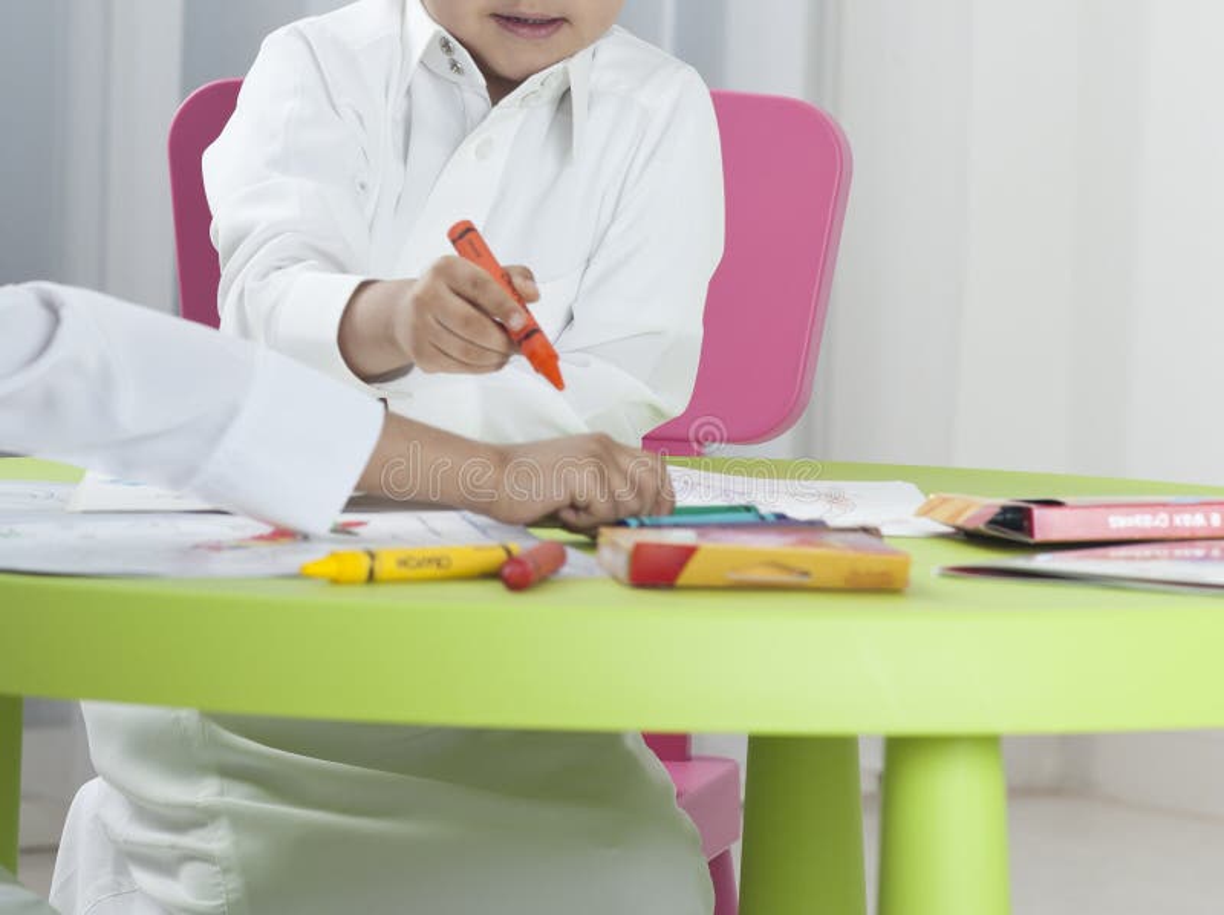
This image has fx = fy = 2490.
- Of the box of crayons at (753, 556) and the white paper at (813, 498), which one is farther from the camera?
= white paper
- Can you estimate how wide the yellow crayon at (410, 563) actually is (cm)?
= 1.4
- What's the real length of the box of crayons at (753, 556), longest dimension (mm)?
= 134
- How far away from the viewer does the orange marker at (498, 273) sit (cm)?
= 136.8
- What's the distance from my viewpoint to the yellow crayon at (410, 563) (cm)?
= 108.4
